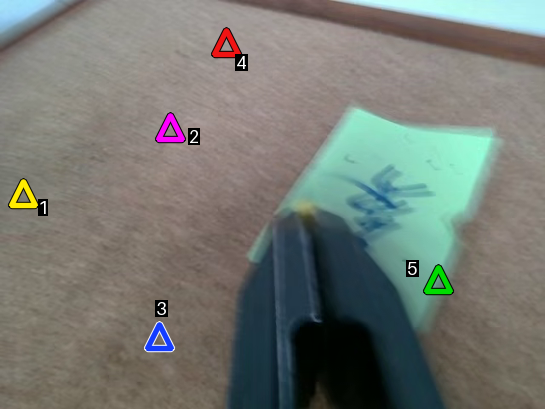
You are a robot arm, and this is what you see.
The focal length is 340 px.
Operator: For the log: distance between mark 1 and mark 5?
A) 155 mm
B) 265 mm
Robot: A
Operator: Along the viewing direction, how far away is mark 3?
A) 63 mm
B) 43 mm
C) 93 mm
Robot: C
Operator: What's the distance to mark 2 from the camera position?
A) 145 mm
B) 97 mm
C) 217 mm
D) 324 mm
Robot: A
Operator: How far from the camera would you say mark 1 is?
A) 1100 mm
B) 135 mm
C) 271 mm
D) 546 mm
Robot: B
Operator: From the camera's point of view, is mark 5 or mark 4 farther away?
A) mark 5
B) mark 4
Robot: B
